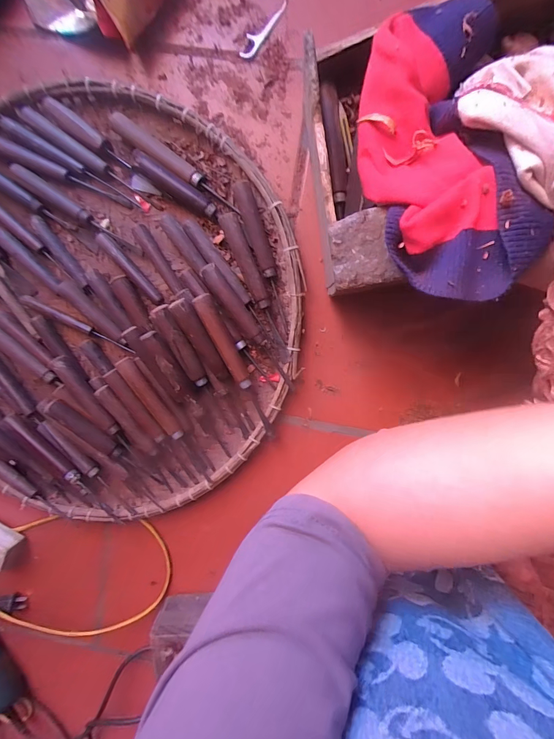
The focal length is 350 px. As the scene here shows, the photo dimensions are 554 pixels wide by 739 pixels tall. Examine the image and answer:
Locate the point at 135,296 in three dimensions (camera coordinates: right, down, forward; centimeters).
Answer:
(-17.2, -8.9, 41.9)

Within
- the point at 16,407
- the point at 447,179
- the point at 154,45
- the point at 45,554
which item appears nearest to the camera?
the point at 447,179

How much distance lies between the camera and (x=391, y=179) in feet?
0.892

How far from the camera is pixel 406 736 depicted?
0.126m

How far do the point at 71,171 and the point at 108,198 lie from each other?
0.153 ft

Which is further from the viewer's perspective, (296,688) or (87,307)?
(87,307)

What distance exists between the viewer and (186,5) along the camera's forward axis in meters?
0.377

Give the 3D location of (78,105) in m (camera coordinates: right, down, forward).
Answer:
(-0.227, -0.303, 0.396)

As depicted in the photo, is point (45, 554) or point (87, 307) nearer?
point (87, 307)

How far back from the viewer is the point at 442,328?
0.414 m

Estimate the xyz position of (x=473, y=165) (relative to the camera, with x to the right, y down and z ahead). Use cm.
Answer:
(13.8, -14.4, 24.4)

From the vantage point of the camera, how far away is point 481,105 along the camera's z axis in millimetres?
232

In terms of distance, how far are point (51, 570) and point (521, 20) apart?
80.9 centimetres

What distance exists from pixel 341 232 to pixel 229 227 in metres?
0.156

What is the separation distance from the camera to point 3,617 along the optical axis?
484 mm

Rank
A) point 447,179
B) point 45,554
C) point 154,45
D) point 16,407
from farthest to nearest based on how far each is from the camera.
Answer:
1. point 45,554
2. point 16,407
3. point 154,45
4. point 447,179

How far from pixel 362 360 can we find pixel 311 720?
34.7cm

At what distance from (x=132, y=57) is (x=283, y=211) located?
0.813 feet

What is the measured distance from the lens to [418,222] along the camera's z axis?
0.247 meters

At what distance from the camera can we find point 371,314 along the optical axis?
1.383ft

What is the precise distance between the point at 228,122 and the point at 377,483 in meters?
0.419

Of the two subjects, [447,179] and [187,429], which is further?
[187,429]

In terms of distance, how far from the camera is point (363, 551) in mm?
171
